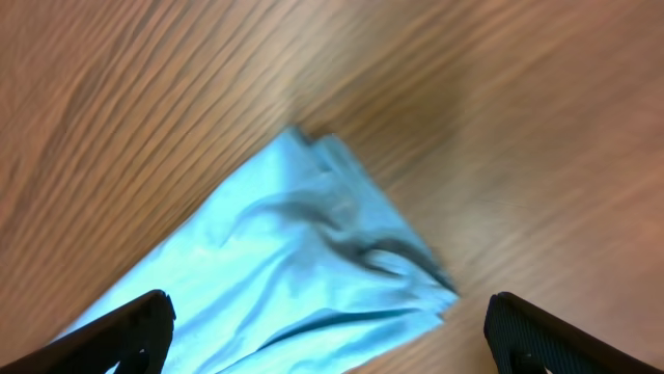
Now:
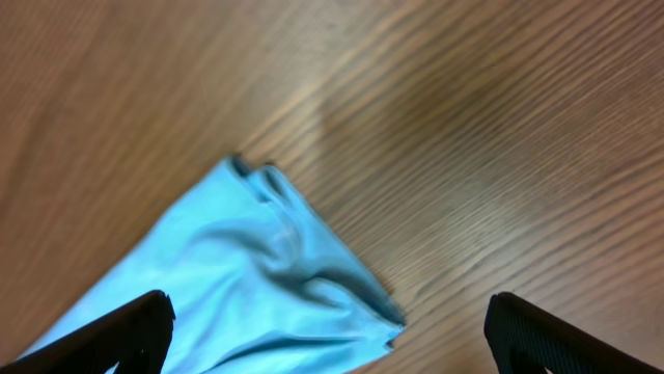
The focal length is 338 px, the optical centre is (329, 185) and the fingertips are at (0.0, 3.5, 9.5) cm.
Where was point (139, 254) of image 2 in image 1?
[184, 232]
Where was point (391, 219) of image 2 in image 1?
[449, 188]
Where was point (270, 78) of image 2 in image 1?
[337, 44]
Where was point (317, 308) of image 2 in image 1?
[374, 279]
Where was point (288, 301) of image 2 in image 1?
[343, 274]
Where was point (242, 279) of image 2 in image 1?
[296, 254]
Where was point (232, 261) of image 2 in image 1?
[288, 235]
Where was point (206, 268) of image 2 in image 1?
[259, 244]
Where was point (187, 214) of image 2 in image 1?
[241, 188]
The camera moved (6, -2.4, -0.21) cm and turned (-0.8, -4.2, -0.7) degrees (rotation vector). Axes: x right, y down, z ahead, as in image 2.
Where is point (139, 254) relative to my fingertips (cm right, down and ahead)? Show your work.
In image 1: (184, 232)
Lens distortion: small
Without the rotation = (184, 232) rotated by (0.8, 4.2, 0.7) degrees = (212, 224)
Parallax in x = 212 - 139 = 73 px
Pixels from centre = 212 - 329 = -117 px
Depth = (focal length * move right - pixels from centre * move ahead) / parallax = (338 * 6 - (-117) * (-0.21)) / 73 = (2028 - 24.57) / 73 = 2003.43 / 73 = 27.4 cm
Right of the camera = (x - centre x) * depth / focal length = (139 - 329) * 27.4 / 338 = -15.4 cm
Down from the camera = (y - centre y) * depth / focal length = (254 - 185) * 27.4 / 338 = 5.6 cm
Offset = (right, down, depth) - fingertips = (-15.4, 5.6, 27.4) - (0.0, 3.5, 9.5) = (-15.4, 2.1, 17.9) cm
Would the fingertips close on that exact spot? no
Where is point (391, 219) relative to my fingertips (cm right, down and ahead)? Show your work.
In image 1: (449, 188)
Lens distortion: small
Without the rotation = (449, 188) rotated by (0.8, 4.2, 0.7) degrees = (478, 185)
Parallax in x = 478 - 391 = 87 px
Pixels from centre = 478 - 329 = 149 px
Depth = (focal length * move right - pixels from centre * move ahead) / parallax = (338 * 6 - 149 * (-0.21)) / 87 = (2028 - (-31.29)) / 87 = 2059.29 / 87 = 23.7 cm
Right of the camera = (x - centre x) * depth / focal length = (391 - 329) * 23.7 / 338 = 4.3 cm
Down from the camera = (y - centre y) * depth / focal length = (219 - 185) * 23.7 / 338 = 2.4 cm
Offset = (right, down, depth) - fingertips = (4.3, 2.4, 23.7) - (0.0, 3.5, 9.5) = (4.3, -1.1, 14.2) cm
Would the fingertips close on that exact spot? no
